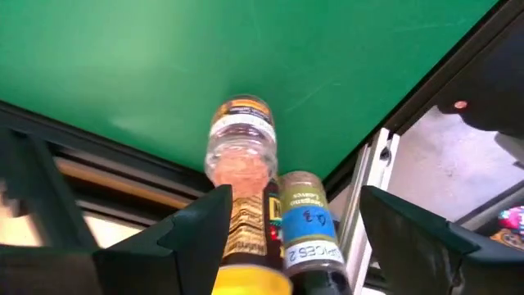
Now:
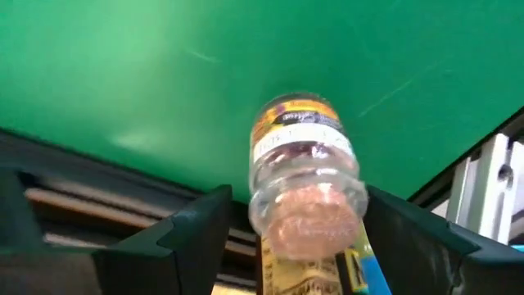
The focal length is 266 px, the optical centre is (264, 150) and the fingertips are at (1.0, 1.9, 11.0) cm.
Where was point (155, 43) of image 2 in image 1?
[148, 59]
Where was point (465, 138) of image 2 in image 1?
[360, 130]
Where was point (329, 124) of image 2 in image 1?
[258, 115]
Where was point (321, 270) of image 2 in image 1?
[250, 205]
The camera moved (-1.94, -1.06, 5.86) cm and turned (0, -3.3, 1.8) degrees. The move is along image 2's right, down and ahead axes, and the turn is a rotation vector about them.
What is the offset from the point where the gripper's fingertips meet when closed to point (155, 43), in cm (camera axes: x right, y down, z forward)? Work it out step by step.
Same point in image 1: (148, 59)
Lens distortion: small
Corrected for the turn = (148, 59) rotated by (0, 3.3, -1.8) degrees = (163, 64)
Parallax in y = 64 - 43 = 21 px
Pixels from centre = 64 - 150 = -86 px
Depth = (focal length * move down - pixels from centre * move ahead) / parallax = (266 * (-1.06) - (-86) * 5.86) / 21 = (-281.96 - (-503.96)) / 21 = 222 / 21 = 10.6 cm
Right of the camera = (x - centre x) * depth / focal length = (155 - 264) * 10.6 / 266 = -4.3 cm
Down from the camera = (y - centre y) * depth / focal length = (43 - 150) * 10.6 / 266 = -4.3 cm
From the fingertips = (right, down, depth) - fingertips = (-4.3, -4.3, 10.6) - (1.0, 1.9, 11.0) = (-5.3, -6.2, -0.4) cm
Between the fingers? no
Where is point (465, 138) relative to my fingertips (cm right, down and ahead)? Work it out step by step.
Same point in image 1: (360, 130)
Lens distortion: small
Corrected for the turn = (360, 130) rotated by (0, 3.3, -1.8) degrees = (377, 126)
Parallax in x = 377 - 465 = -88 px
Pixels from centre = 377 - 264 = 113 px
Depth = (focal length * move right - pixels from centre * move ahead) / parallax = (266 * (-1.94) - 113 * 5.86) / (-88) = (-516.04 - 662.18) / (-88) = -1178.22 / (-88) = 13.4 cm
Right of the camera: about 10.3 cm
Down from the camera: about -0.6 cm
From the fingertips = (right, down, depth) - fingertips = (10.3, -0.6, 13.4) - (1.0, 1.9, 11.0) = (9.3, -2.5, 2.4) cm
Between the fingers? no
